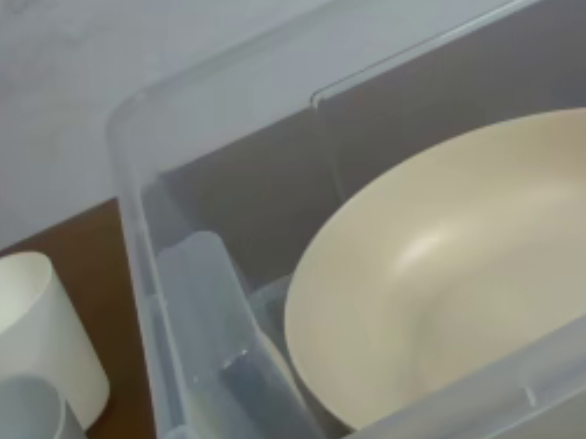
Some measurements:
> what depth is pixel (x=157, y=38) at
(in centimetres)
58.0 cm
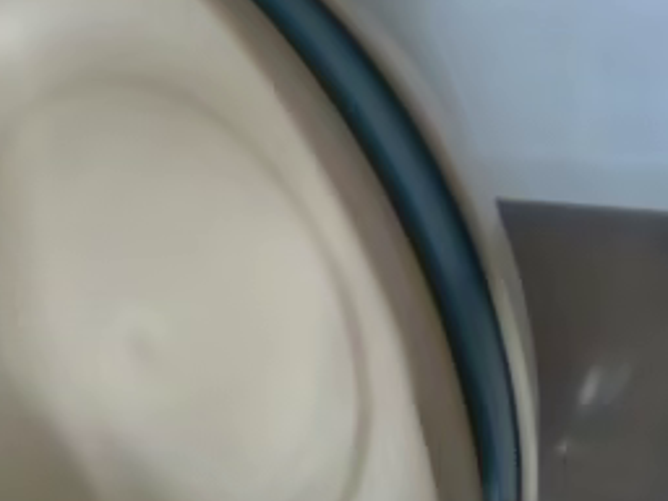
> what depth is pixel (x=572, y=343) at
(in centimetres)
17.6 cm
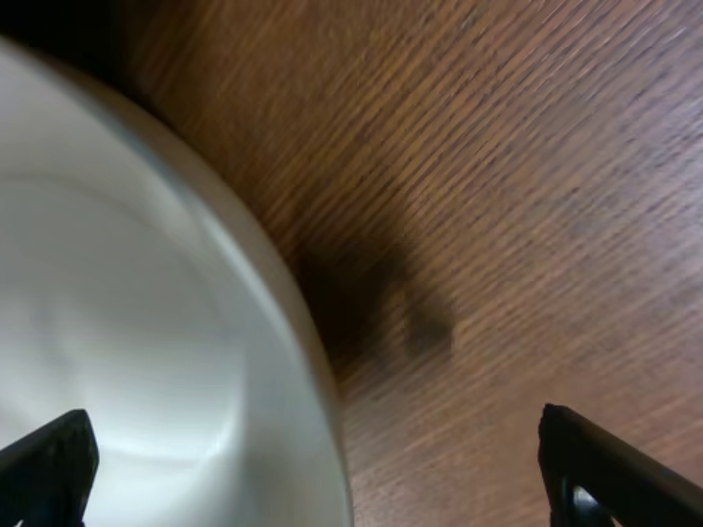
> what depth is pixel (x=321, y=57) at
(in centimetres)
10.6 cm
